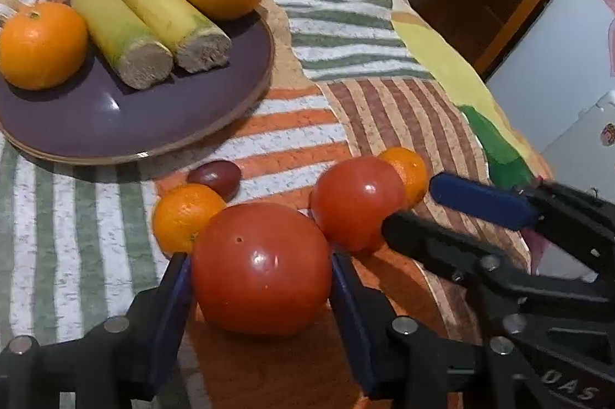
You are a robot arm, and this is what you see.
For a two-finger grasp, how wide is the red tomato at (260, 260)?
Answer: ~0.045 m
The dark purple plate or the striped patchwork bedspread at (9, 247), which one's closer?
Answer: the striped patchwork bedspread
